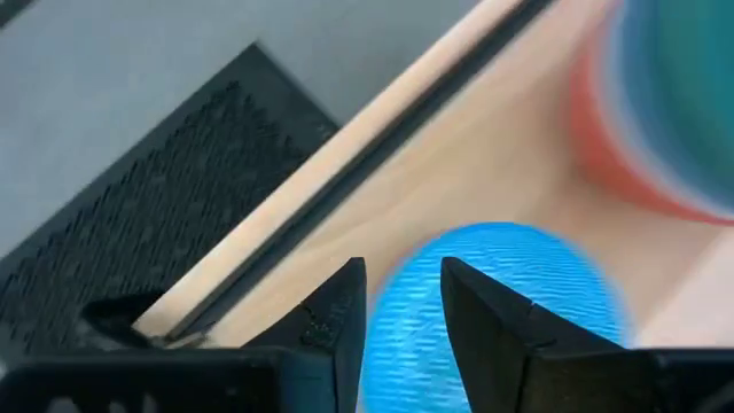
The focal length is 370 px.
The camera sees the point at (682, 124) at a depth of 14.3 centimeters.
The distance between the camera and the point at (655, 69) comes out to 14.3 centimeters.
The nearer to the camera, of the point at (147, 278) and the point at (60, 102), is the point at (147, 278).
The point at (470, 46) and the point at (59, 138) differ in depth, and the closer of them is the point at (470, 46).
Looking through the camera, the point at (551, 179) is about 25.5 centimeters away.
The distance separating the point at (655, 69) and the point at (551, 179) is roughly 11.8 centimeters.
